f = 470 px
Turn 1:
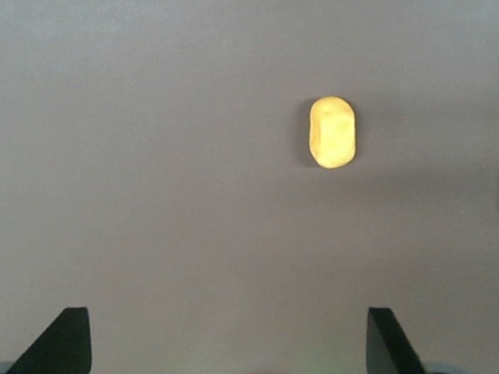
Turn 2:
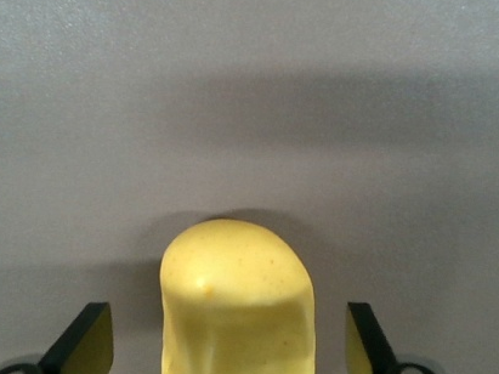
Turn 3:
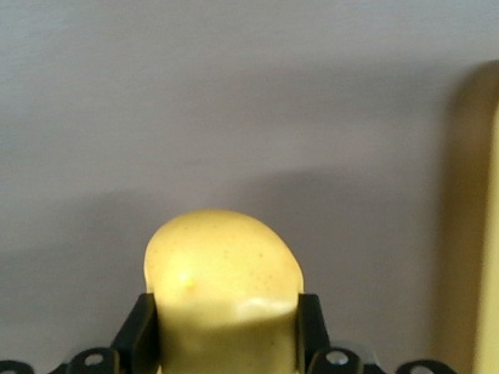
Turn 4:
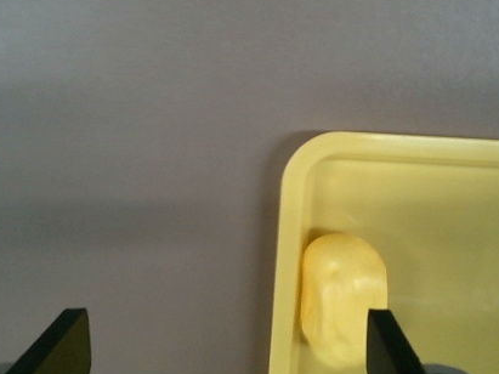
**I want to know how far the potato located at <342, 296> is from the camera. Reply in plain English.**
The potato located at <342, 296> is at a depth of 12.0 in.

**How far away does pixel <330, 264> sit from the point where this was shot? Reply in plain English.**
Looking through the camera, pixel <330, 264> is about 12.1 in away.

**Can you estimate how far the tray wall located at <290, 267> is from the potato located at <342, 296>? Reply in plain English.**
As the crow flies, the potato located at <342, 296> to the tray wall located at <290, 267> is 1.7 in.

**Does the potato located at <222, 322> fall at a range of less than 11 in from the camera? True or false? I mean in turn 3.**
true

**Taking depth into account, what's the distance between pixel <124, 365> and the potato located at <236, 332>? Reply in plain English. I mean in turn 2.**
A string stretched from pixel <124, 365> to the potato located at <236, 332> would measure 3.0 in.

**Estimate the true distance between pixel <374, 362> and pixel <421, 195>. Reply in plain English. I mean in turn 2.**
The Euclidean distance from pixel <374, 362> to pixel <421, 195> measures 3.6 in.

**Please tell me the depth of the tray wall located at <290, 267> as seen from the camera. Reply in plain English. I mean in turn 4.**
From where the picture was taken, the tray wall located at <290, 267> is about 13.0 in away.

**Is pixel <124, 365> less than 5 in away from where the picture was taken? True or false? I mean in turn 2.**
false

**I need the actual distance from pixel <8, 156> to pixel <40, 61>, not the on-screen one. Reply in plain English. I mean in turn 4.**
The actual distance between pixel <8, 156> and pixel <40, 61> is close to 2.9 in.

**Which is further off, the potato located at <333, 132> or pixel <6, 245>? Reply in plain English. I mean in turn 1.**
Measured from the camera, the farther of the potato located at <333, 132> and pixel <6, 245> is pixel <6, 245>.

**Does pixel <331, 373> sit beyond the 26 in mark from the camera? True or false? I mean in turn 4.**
false

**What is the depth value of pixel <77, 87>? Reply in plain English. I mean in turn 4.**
Relative to the camera, pixel <77, 87> sits at a depth of 12.7 in.

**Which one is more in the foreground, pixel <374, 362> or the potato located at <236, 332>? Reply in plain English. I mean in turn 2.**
Of pixel <374, 362> and the potato located at <236, 332>, the camera is closer to pixel <374, 362>.

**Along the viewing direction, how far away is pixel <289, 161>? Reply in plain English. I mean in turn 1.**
The camera depth at pixel <289, 161> is 25.8 in.

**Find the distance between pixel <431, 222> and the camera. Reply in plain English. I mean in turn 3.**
The distance between the camera and pixel <431, 222> comes out to 10.3 in.

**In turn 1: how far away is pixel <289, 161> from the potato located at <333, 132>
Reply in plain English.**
The distance separating the potato located at <333, 132> and pixel <289, 161> is roughly 3.4 in.

